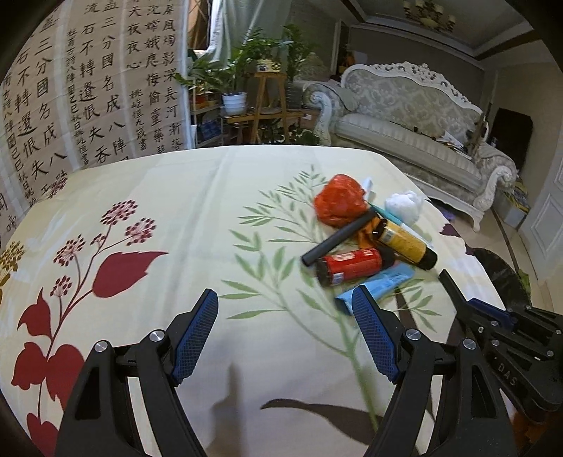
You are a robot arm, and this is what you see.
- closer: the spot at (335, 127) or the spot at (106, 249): spot at (106, 249)
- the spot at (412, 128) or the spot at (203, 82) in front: spot at (203, 82)
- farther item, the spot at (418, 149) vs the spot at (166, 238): spot at (418, 149)
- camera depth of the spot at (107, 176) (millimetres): 290
